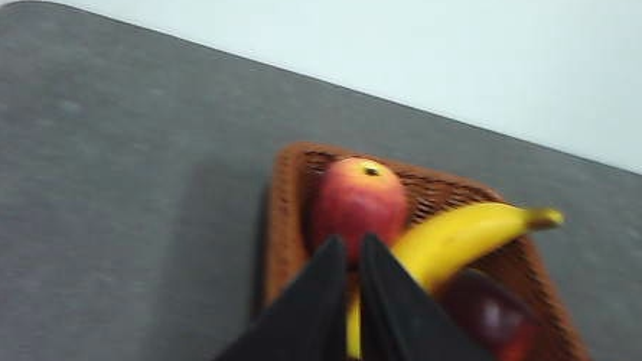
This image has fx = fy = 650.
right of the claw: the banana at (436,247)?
yes
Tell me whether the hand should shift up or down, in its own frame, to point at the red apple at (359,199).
down
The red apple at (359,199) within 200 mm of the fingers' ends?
no
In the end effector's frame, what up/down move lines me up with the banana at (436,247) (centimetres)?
18.3 cm down
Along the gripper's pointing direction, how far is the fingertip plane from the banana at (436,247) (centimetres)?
27.7 cm
